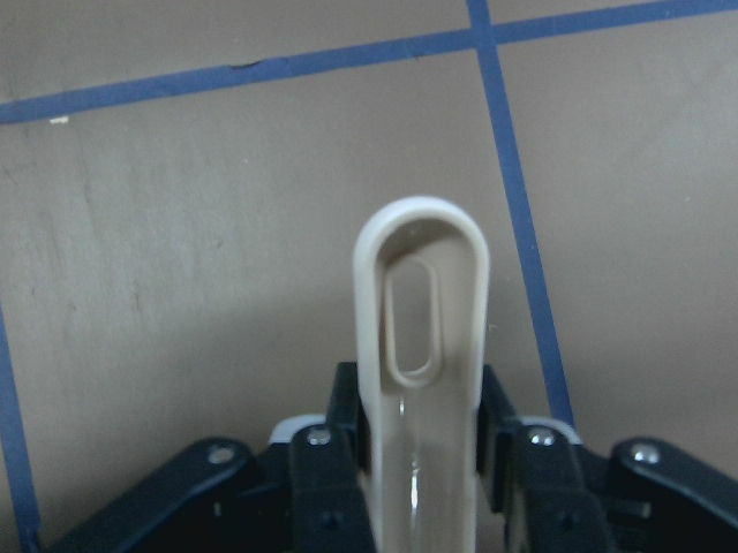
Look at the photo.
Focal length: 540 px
The distance between the lens and the point at (x=422, y=455) is 16.5 centimetres.
The distance between the lens and the point at (x=307, y=202) is 24.6 centimetres.
The distance between the lens and the point at (x=76, y=201) is 23.9 centimetres.
The distance between the lens and the point at (x=465, y=159) is 25.2 centimetres.
The distance between the lens and the point at (x=396, y=307) is 23.2 centimetres.
The distance between the lens and the point at (x=311, y=451) is 10.5 centimetres.
By my estimate, the point at (x=449, y=527) is 16.3 centimetres from the camera.
